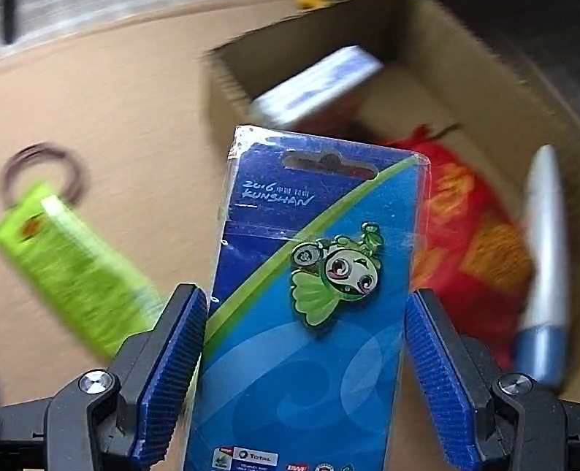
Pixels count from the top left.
Distance from camera to the blue carded pin package at x=295, y=408: does it exceed 20 centimetres? Answer in JSON. Answer: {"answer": false}
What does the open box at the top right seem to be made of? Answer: Brown cardboard
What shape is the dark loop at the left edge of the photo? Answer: A round ring
Is it the case that pixel x=484, y=86 lies farther from the camera than pixel x=285, y=387? Answer in JSON. Answer: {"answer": true}
depth from camera for the spot at x=69, y=262
Answer in centimetres. Answer in JSON. Answer: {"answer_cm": 21.2}
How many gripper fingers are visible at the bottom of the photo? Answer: There are two gripper fingers.
